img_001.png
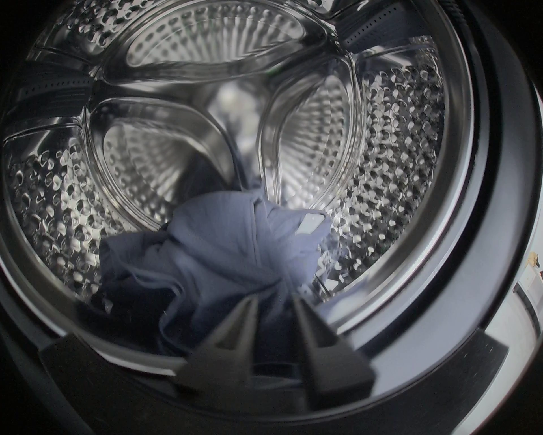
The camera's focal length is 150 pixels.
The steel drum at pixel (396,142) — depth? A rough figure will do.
About 17 cm.

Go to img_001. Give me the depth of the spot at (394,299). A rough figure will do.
About 8 cm.

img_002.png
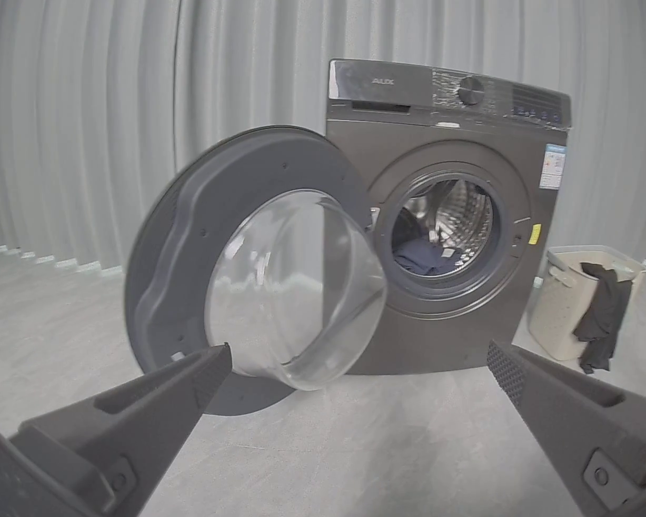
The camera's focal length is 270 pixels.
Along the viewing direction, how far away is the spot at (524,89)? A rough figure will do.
About 42 cm.

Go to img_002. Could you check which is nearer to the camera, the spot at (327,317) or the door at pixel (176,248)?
The door at pixel (176,248).

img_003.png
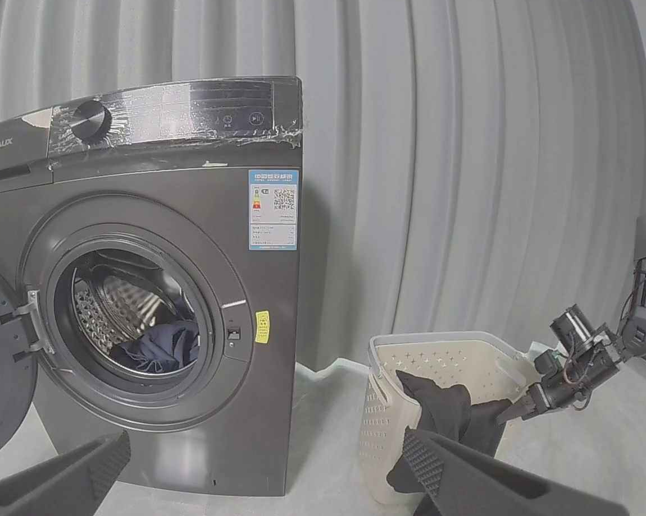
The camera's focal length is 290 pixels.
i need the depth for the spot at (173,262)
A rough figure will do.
About 39 cm.

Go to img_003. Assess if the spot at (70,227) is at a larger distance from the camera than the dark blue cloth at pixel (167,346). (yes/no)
No.

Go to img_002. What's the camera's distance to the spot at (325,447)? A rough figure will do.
About 62 cm.

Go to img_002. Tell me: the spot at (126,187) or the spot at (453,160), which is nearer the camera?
The spot at (453,160).

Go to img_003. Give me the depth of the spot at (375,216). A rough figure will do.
About 103 cm.

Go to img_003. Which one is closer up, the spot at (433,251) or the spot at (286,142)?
The spot at (286,142).

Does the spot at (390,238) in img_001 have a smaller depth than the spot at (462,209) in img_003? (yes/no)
Yes.

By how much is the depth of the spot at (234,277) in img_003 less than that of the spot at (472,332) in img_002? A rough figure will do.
31 cm.

